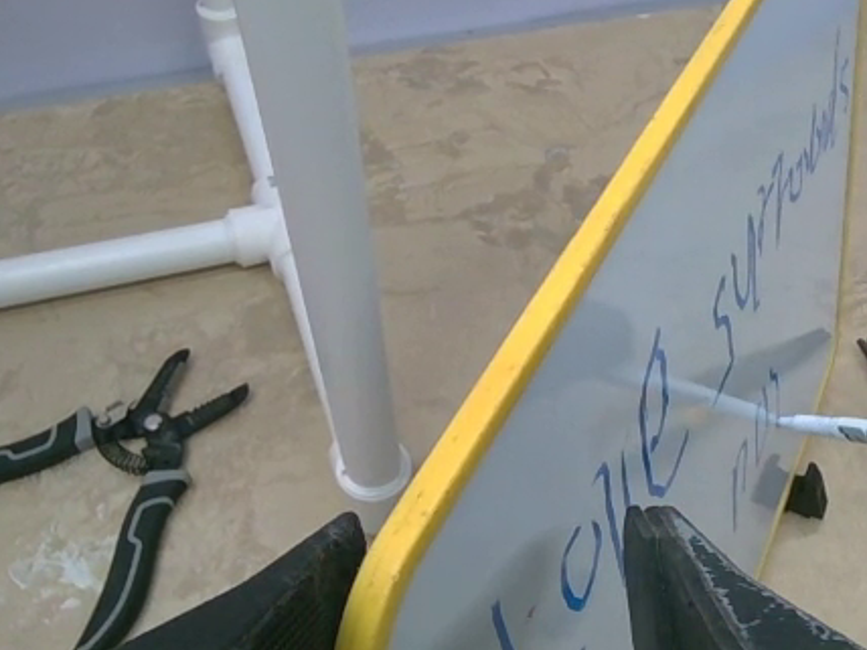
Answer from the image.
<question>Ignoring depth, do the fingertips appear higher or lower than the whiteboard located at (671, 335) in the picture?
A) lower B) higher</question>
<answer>A</answer>
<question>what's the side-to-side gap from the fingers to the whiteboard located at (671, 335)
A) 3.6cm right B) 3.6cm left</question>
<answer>A</answer>
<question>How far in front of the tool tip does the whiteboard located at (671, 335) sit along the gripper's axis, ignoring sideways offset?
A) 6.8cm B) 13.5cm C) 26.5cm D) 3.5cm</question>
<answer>A</answer>
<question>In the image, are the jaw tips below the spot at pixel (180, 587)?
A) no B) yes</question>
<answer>A</answer>
